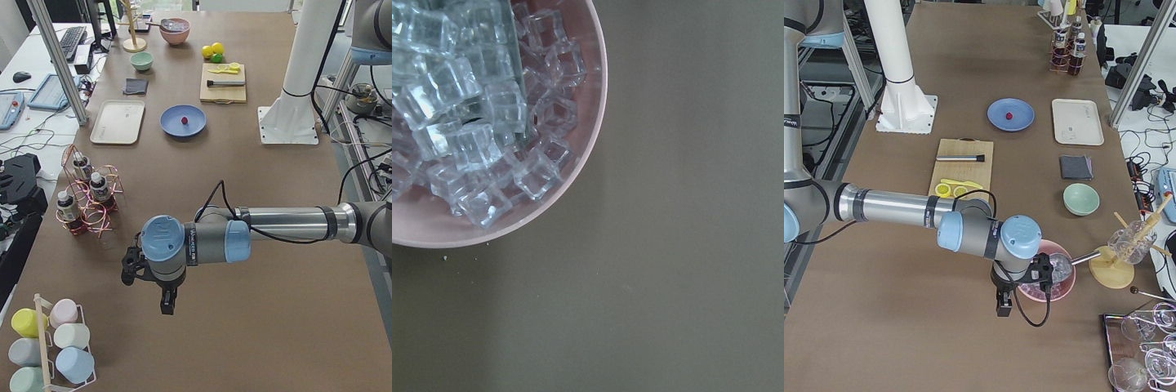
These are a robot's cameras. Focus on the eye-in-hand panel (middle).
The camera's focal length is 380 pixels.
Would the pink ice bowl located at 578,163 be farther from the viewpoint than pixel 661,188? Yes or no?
no

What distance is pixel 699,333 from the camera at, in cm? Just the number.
33.3

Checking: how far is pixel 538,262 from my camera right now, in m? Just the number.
0.326

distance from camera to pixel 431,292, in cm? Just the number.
32.7

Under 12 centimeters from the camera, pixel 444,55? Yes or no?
no

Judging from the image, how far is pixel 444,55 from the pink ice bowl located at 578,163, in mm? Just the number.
99

